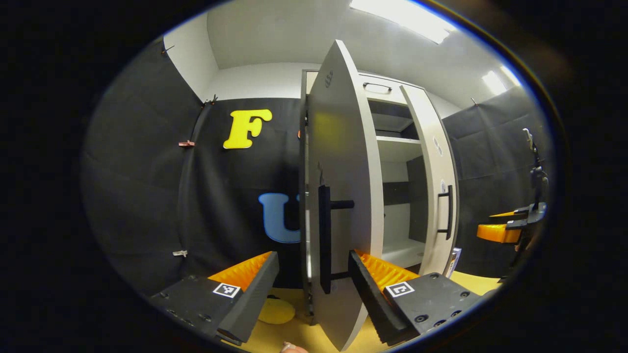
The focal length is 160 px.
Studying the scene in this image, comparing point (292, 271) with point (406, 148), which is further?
point (292, 271)

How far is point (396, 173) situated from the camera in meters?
0.666

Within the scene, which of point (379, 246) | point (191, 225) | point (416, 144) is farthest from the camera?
point (191, 225)

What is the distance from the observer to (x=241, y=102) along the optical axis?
0.917m

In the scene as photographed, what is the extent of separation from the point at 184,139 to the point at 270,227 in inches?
30.40

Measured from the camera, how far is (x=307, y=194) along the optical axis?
0.399 m

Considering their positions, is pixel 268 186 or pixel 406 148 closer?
pixel 406 148

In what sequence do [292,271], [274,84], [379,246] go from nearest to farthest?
1. [379,246]
2. [292,271]
3. [274,84]

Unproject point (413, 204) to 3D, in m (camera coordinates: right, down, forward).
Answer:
(0.470, 0.140, 0.623)

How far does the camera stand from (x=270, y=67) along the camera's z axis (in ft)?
4.138

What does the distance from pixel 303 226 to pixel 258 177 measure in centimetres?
55.2

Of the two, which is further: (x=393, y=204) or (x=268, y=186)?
(x=268, y=186)

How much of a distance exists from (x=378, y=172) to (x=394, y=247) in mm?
602

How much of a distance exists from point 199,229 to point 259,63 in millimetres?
1946

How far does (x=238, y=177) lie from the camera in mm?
796

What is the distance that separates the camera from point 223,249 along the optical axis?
0.673 metres

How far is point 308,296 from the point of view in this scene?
1.203ft

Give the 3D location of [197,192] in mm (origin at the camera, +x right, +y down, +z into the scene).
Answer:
(-632, 86, 684)

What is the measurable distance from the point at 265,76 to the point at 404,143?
1500 millimetres

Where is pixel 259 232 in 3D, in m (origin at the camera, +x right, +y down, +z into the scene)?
(-0.294, 0.336, 0.778)

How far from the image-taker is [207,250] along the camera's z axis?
0.628 m

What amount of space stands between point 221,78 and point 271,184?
155.2 cm

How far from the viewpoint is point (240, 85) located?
1.142 m
